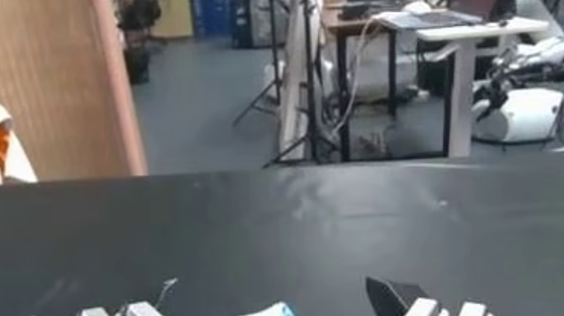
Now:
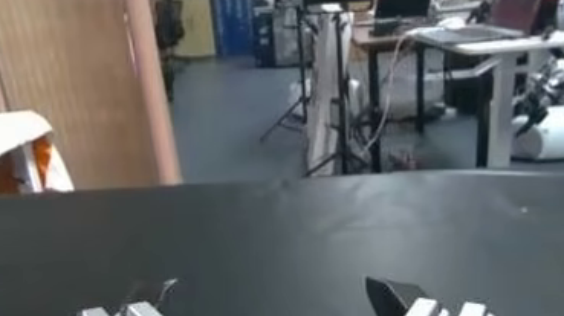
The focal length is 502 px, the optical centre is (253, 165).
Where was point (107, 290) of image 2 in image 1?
[27, 286]
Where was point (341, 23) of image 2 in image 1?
[309, 7]
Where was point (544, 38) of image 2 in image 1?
[502, 25]
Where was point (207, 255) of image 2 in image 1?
[130, 250]
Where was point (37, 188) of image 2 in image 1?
out of view
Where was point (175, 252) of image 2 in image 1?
[100, 247]
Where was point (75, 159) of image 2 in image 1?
[41, 145]
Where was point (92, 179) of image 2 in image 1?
[58, 166]
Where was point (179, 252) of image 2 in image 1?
[104, 247]
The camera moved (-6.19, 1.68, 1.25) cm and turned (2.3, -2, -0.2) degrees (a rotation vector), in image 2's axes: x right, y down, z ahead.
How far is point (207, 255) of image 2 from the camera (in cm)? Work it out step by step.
In image 1: (130, 250)
Lens distortion: small
With the camera's turn undone = (130, 250) rotated by (-2.3, 2, 0.2) degrees = (147, 270)
Parallax in x = 147 - 207 = -60 px
Pixels from centre = 147 - 253 = -106 px
Depth = (focal length * move right - pixels from centre * move ahead) / parallax = (502 * (-6.19) - (-106) * 1.25) / (-60) = (-3107.38 - (-132.5)) / (-60) = -2974.88 / (-60) = 49.6 cm
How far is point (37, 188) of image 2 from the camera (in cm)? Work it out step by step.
In image 1: out of view, so can't triangulate
Depth by eye ≈ 131.6 cm
